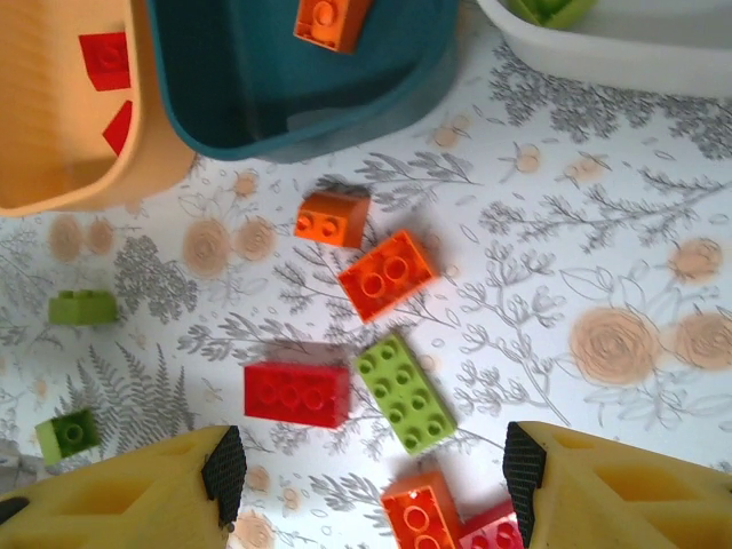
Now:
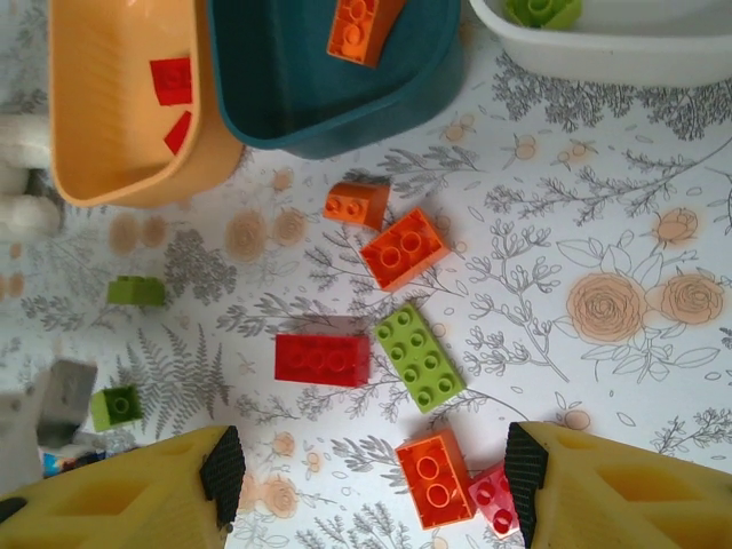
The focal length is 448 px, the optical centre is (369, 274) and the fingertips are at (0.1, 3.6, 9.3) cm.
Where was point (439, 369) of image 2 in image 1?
[427, 409]
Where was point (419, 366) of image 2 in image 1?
[405, 405]
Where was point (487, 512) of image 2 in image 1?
out of view
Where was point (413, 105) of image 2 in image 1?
[398, 110]
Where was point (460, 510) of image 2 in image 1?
out of view
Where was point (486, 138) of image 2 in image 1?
[482, 146]
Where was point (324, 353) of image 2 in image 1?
[299, 389]
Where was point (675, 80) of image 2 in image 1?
[702, 91]
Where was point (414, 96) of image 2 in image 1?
[400, 103]
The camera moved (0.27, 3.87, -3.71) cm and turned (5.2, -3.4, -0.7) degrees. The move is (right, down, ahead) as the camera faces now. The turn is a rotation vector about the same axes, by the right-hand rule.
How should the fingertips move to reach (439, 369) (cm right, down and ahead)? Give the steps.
Same point in image 1: (427, 409)
Lens distortion: small
Without the rotation = (427, 409) rotated by (-5.2, 3.4, 0.7) degrees = (455, 457)
Shift in y = 457 - 369 = 88 px
Pixels from centre = 457 - 274 = 183 px
Depth = (focal length * move down - pixels from centre * move ahead) / shift = (448 * 3.87 - 183 * (-3.71)) / 88 = (1733.76 - (-678.93)) / 88 = 2412.69 / 88 = 27.4 cm
Right of the camera = (x - centre x) * depth / focal length = (439 - 369) * 27.4 / 448 = 4.3 cm
Down from the camera = (y - centre y) * depth / focal length = (369 - 274) * 27.4 / 448 = 5.8 cm
Offset = (right, down, depth) - fingertips = (4.3, 5.8, 27.4) - (0.1, 3.6, 9.3) = (4.2, 2.2, 18.1) cm
Between the fingers? no
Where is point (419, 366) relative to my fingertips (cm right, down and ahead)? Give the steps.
Same point in image 1: (405, 405)
Lens distortion: small
Without the rotation = (405, 405) rotated by (-5.2, 3.4, 0.7) degrees = (432, 452)
Shift in y = 452 - 366 = 86 px
Pixels from centre = 452 - 274 = 178 px
Depth = (focal length * move down - pixels from centre * move ahead) / shift = (448 * 3.87 - 178 * (-3.71)) / 86 = (1733.76 - (-660.38)) / 86 = 2394.14 / 86 = 27.8 cm
Right of the camera = (x - centre x) * depth / focal length = (419 - 369) * 27.8 / 448 = 3.1 cm
Down from the camera = (y - centre y) * depth / focal length = (366 - 274) * 27.8 / 448 = 5.7 cm
Offset = (right, down, depth) - fingertips = (3.1, 5.7, 27.8) - (0.1, 3.6, 9.3) = (3.0, 2.1, 18.5) cm
Between the fingers? no
